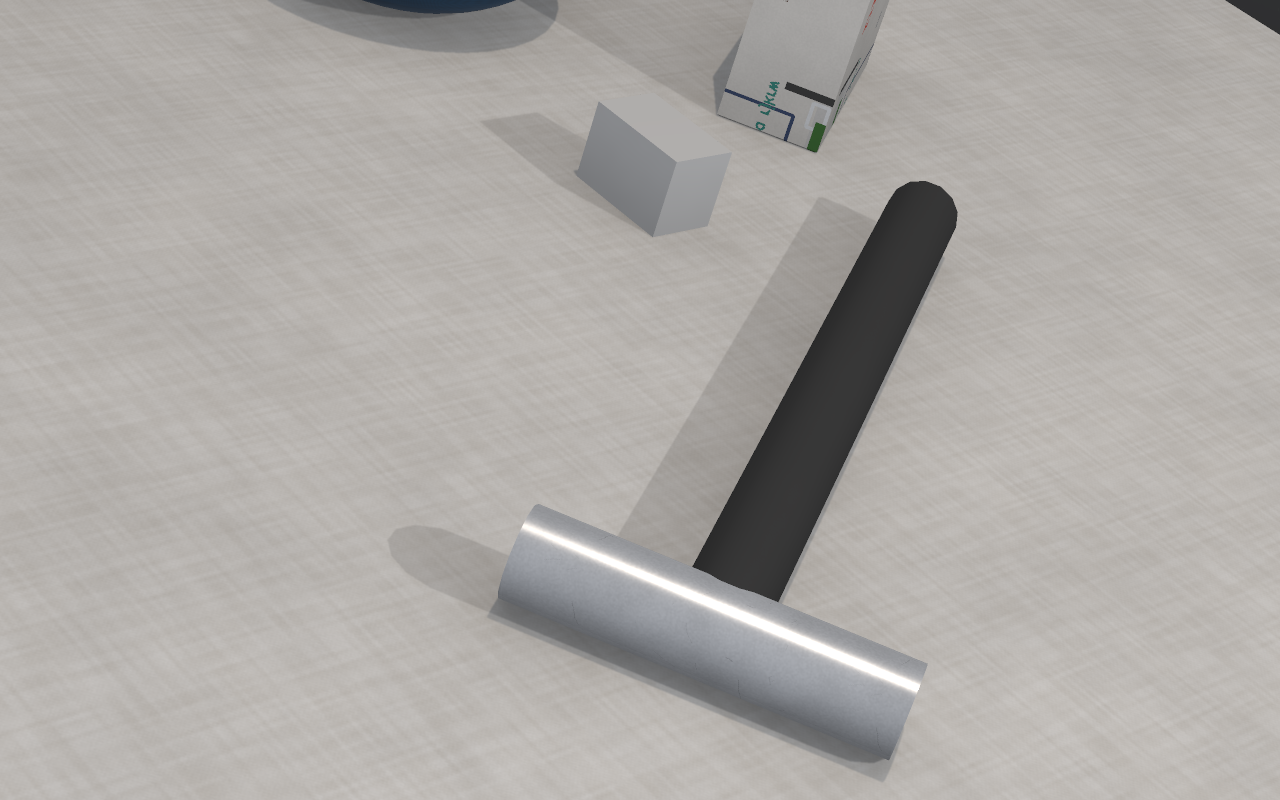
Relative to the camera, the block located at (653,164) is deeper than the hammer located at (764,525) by 16.7 centimeters.
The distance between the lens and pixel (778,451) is 79.7 centimeters.
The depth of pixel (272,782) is 66.0 centimeters.
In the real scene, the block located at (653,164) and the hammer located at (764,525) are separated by 20.3 centimeters, point to point.
